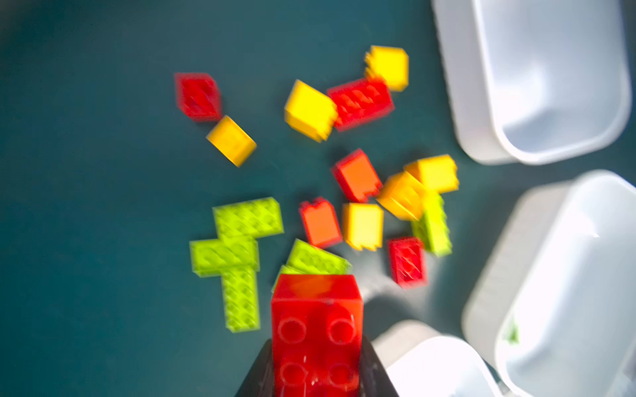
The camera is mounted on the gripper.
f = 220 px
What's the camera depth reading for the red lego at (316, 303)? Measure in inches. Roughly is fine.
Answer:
Somewhere near 3 in.
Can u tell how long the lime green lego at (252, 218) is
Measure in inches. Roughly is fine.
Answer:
It comes to about 3 in.
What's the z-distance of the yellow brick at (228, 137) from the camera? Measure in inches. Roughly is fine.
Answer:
About 9 in from the camera.
